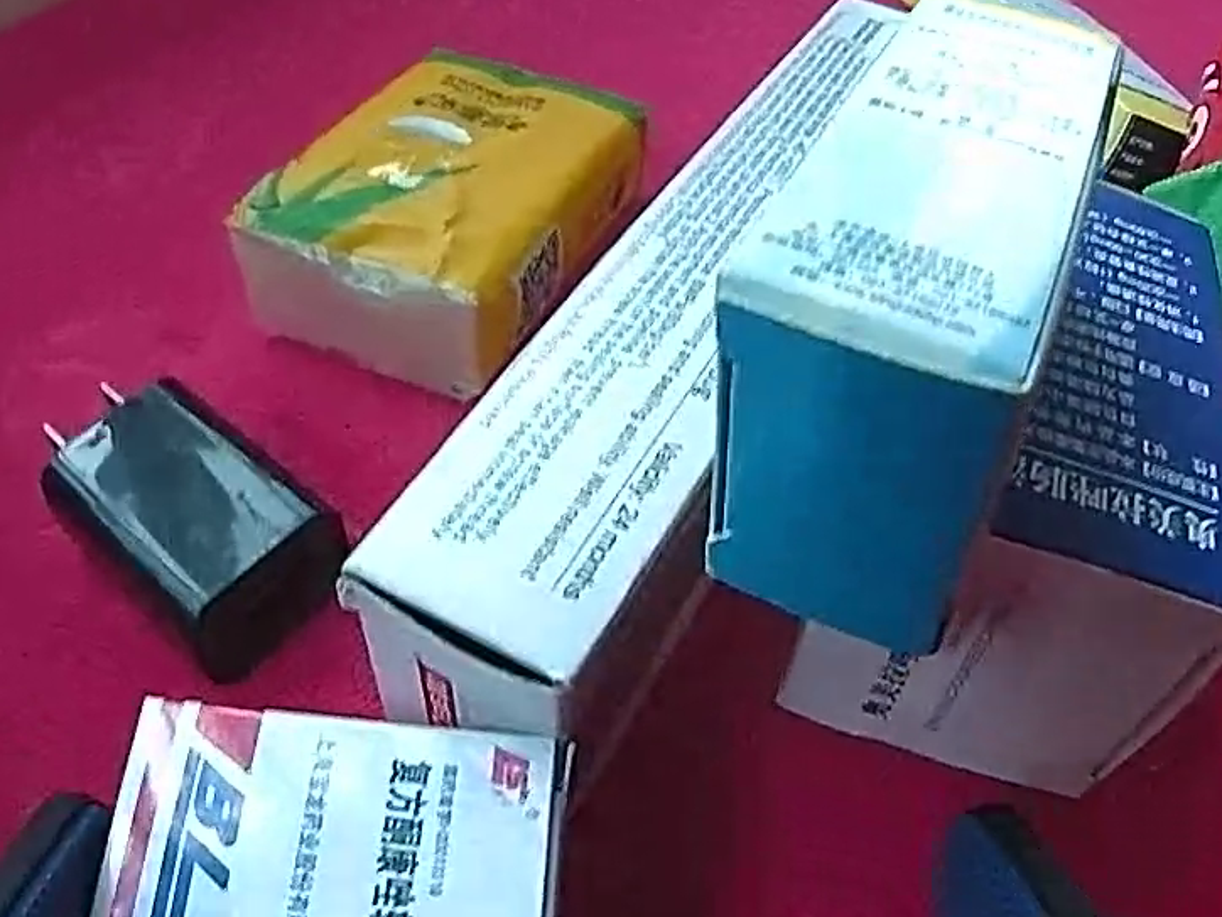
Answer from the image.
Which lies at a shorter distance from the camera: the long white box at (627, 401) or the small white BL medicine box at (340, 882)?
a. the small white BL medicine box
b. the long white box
a.

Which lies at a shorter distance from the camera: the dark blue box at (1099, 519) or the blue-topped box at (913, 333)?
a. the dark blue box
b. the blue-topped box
b.

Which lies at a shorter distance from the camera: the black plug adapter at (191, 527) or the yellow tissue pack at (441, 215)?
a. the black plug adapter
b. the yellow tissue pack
a.

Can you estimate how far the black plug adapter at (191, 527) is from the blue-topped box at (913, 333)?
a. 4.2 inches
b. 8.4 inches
a.

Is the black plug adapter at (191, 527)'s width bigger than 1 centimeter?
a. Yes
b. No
a.

